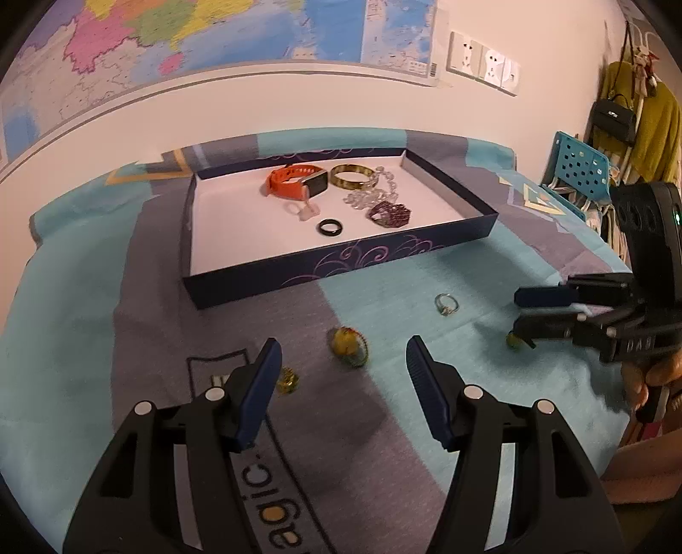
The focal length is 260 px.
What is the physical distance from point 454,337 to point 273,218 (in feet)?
0.625

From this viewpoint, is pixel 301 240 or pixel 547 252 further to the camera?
pixel 547 252

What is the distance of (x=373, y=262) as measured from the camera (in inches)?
8.18

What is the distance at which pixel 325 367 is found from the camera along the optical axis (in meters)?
0.147

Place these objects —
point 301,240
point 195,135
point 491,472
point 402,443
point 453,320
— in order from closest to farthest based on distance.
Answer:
point 491,472
point 402,443
point 453,320
point 301,240
point 195,135

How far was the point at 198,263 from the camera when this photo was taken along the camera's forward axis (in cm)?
19.4

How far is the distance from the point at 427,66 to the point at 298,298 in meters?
0.453

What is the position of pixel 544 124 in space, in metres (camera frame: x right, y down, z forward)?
(0.622, -0.467, 0.525)

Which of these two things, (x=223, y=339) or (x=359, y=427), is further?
(x=223, y=339)

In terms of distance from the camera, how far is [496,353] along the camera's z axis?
6.26 inches

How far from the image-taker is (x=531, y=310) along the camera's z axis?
18.9 centimetres

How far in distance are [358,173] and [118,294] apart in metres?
0.314

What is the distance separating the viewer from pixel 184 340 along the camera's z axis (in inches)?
5.73

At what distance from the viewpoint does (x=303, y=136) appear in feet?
1.143

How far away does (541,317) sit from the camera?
0.133 metres

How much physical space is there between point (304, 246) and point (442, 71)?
1.420ft

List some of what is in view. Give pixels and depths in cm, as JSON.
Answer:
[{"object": "cloth", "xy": [387, 394], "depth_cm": 13.7}]

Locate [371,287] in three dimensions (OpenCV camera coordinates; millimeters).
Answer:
(21, 9, 195)
